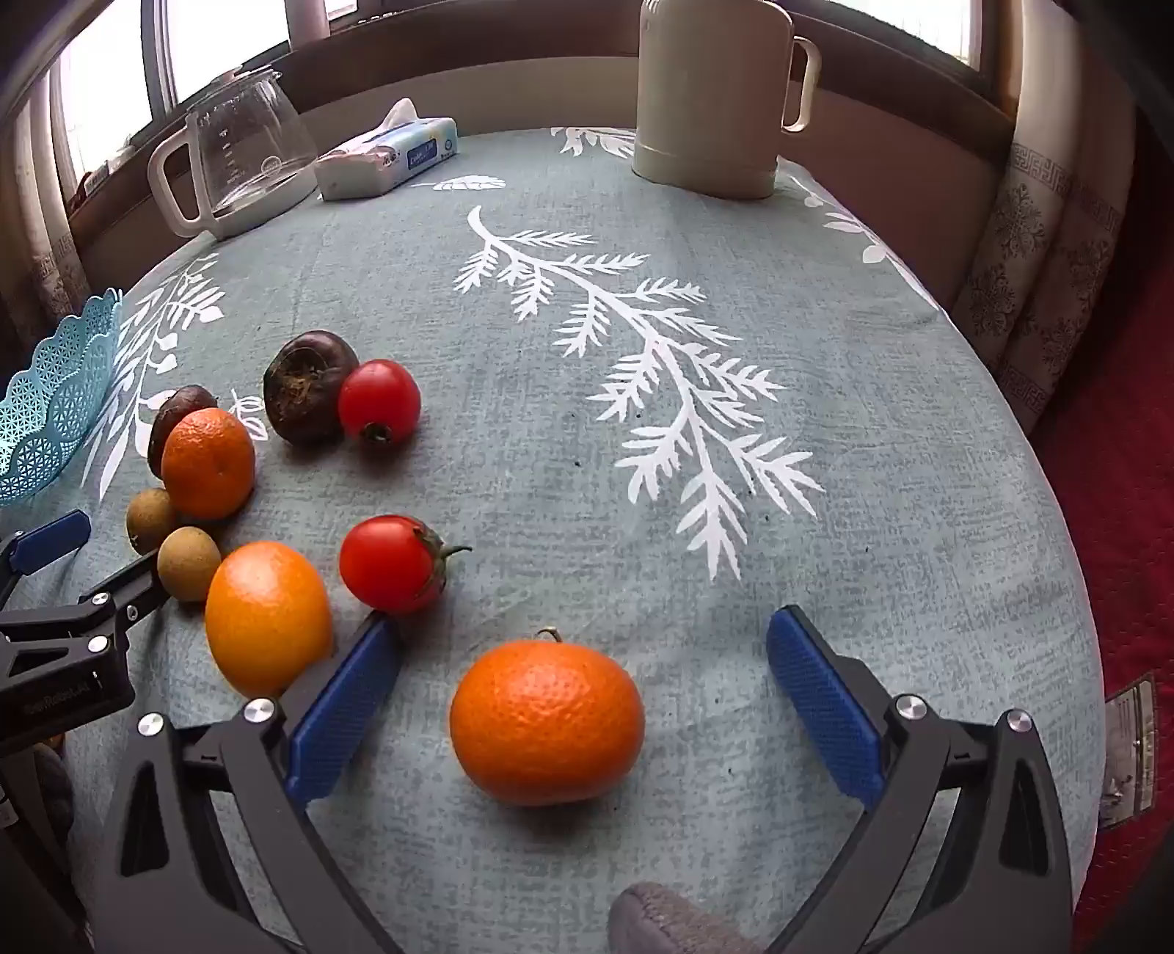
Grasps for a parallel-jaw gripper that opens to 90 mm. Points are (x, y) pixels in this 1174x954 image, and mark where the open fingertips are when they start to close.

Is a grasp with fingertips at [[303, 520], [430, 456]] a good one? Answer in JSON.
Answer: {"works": false, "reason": "misses"}

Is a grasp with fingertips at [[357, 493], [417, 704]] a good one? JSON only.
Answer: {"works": true}

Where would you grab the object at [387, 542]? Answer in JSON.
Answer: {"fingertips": [[333, 644], [465, 516]]}

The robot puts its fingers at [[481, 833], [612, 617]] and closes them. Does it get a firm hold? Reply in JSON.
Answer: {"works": true}

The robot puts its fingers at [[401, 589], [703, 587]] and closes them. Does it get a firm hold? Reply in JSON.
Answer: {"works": false, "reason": "misses"}

